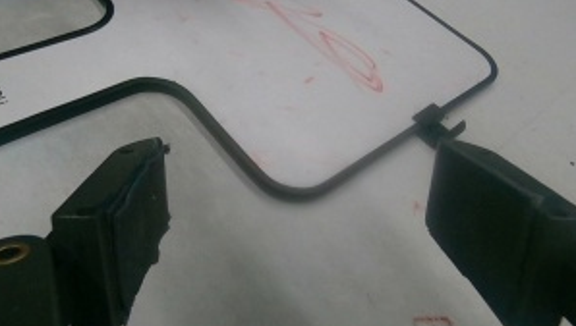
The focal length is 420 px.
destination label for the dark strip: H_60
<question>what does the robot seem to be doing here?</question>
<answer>it looks like it's working with a thin dark bent strip or gasket laid out on a pale surface, maybe getting ready to grip it.</answer>
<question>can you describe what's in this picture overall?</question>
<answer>two dark gripper fingers reach in from the bottom corners over a pale, whitish surface. a thin dark strip with rounded bends runs across the surface, with a small dark clip-like piece on it near the right finger. there are also some reddish-orange marks scribbled on the surface.</answer>
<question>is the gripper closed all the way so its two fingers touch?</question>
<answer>no, there's a wide gap between the two fingers.</answer>
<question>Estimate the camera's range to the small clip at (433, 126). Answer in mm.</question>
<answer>191 millimetres</answer>
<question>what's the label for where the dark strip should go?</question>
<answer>it's H_60</answer>
